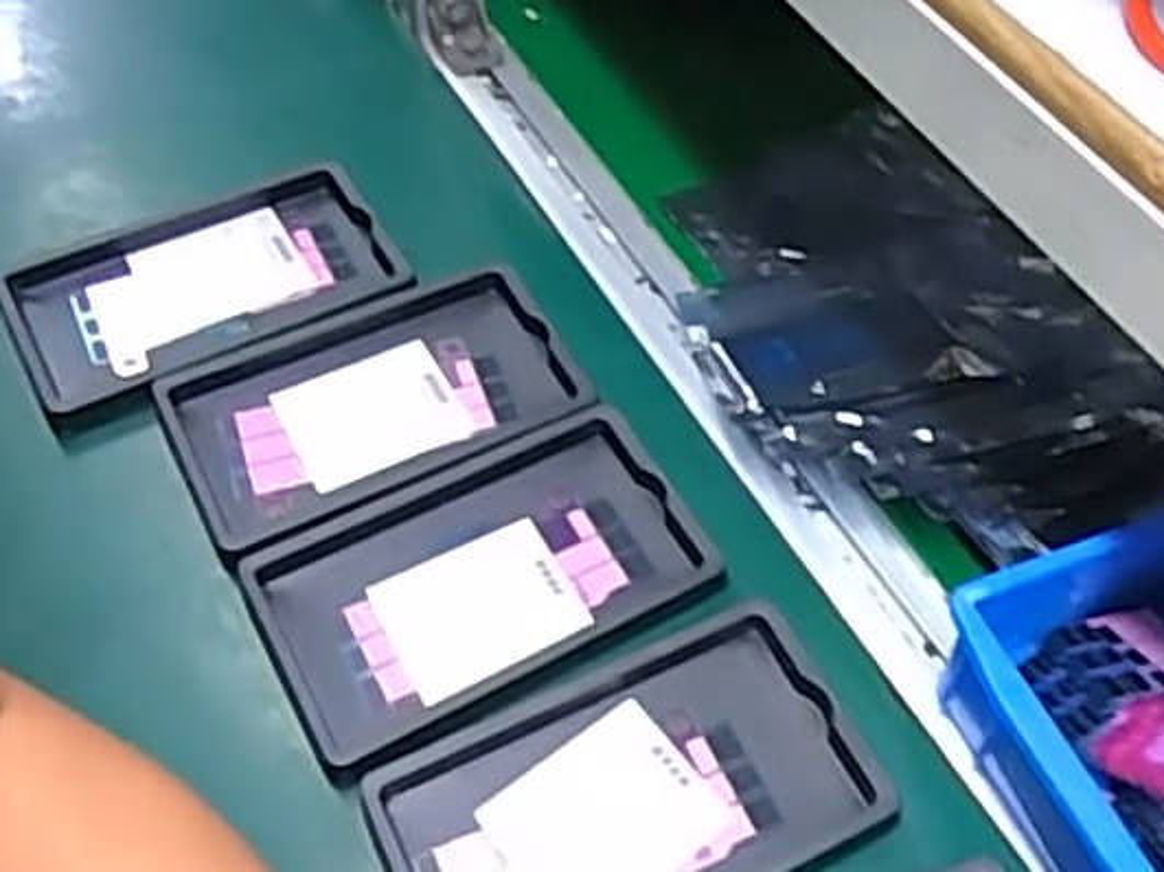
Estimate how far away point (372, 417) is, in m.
0.546
